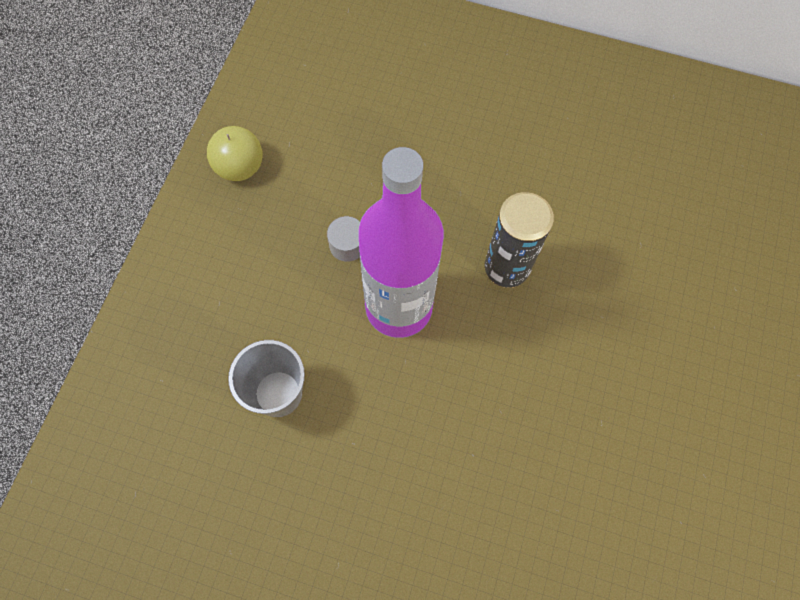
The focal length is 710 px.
Q: Tell me how far into the scene the bottle at x=400, y=249 sits, measured from the camera.
A: About 59.4 centimetres.
Q: Measure the straight-line distance from the can at x=518, y=239 to the cylinder at x=344, y=238.
A: About 20.8 centimetres.
Q: The can at x=518, y=239 — depth?
A: About 69.0 centimetres.
Q: In this picture, how far from the camera is the cylinder at x=344, y=238?
A: About 79.5 centimetres.
Q: From this vantage point, how far off is the cup at x=267, y=378?
A: About 76.5 centimetres.
Q: depth of the point at x=391, y=109
A: About 89.4 centimetres.
Q: Let me know the depth of the point at x=682, y=30.
A: About 90.3 centimetres.
